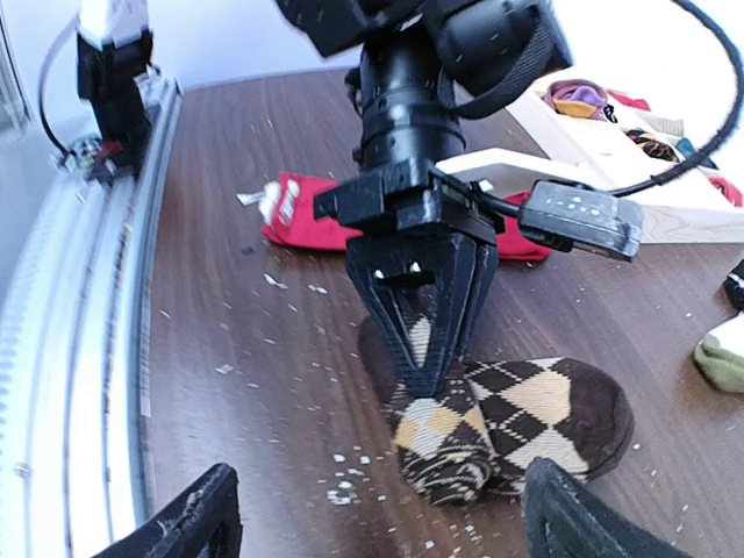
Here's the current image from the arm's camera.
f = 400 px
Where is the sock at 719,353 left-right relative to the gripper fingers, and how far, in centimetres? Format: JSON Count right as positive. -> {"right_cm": 25.2}
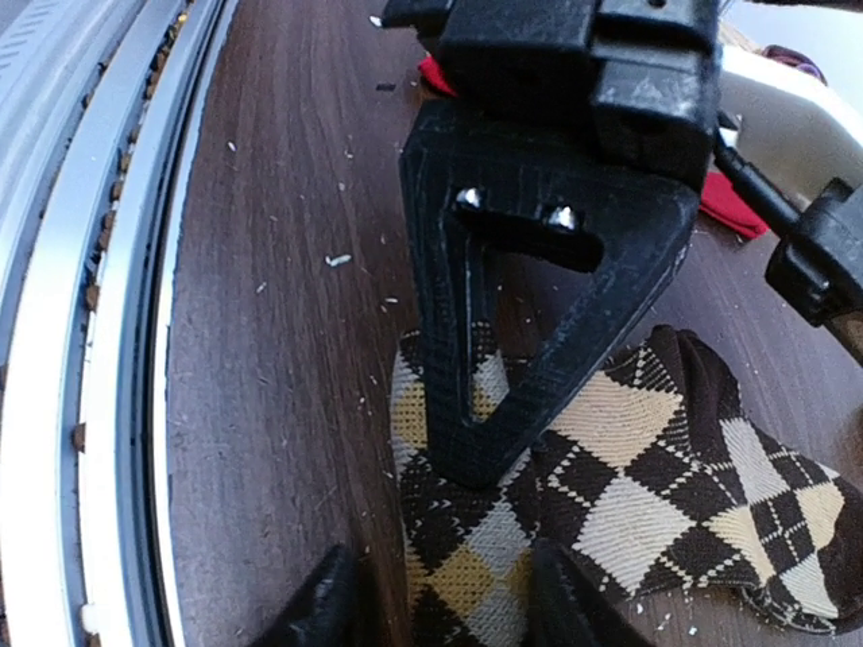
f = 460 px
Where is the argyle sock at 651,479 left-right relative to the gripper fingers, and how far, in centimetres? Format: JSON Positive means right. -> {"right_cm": 6.5}
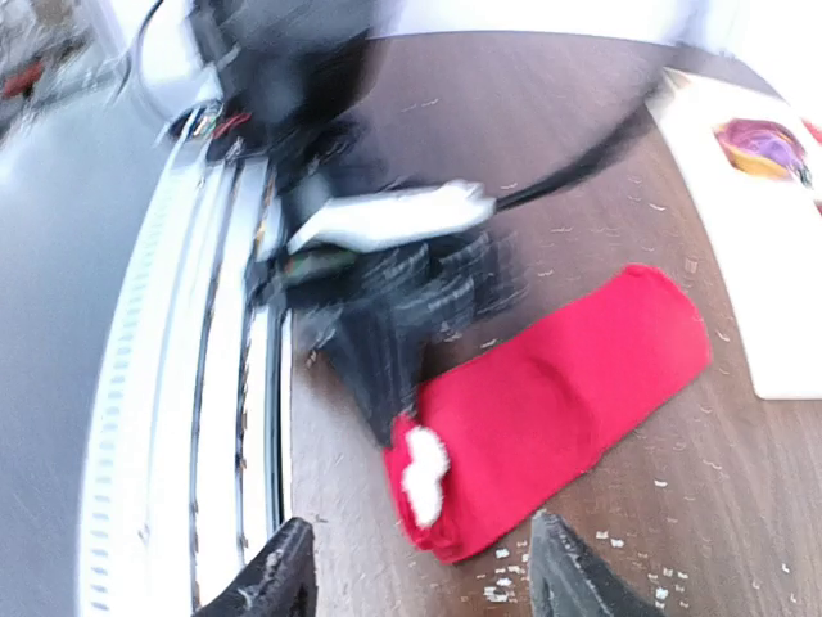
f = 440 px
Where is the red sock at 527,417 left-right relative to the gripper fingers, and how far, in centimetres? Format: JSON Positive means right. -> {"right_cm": 5.7}
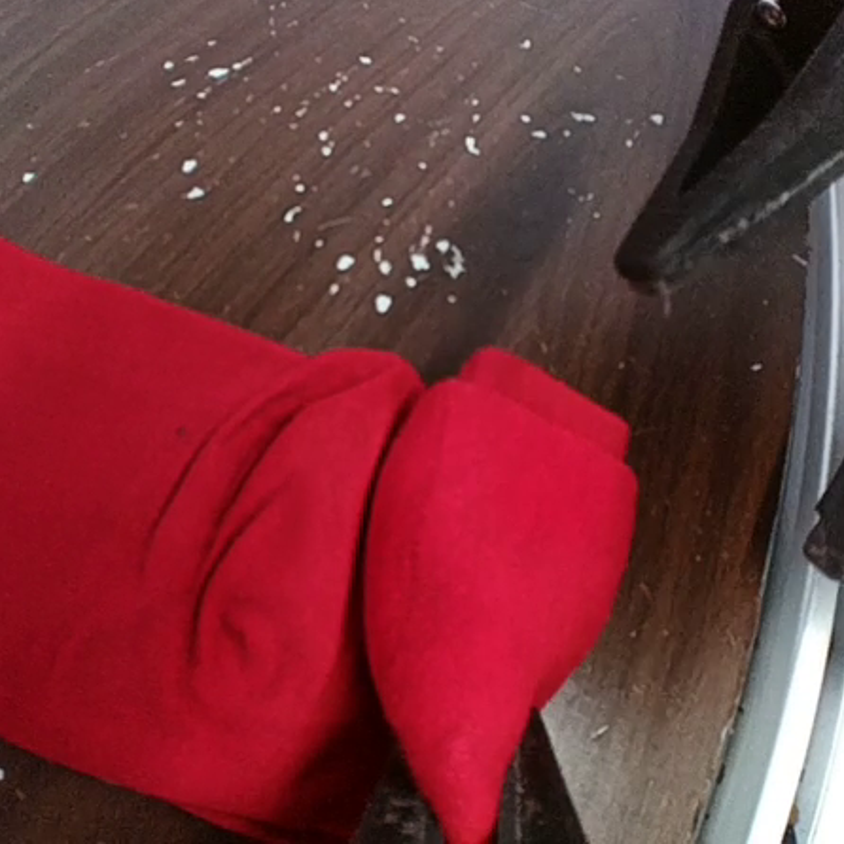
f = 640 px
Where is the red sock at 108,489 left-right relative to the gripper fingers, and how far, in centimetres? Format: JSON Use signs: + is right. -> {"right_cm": -6.0}
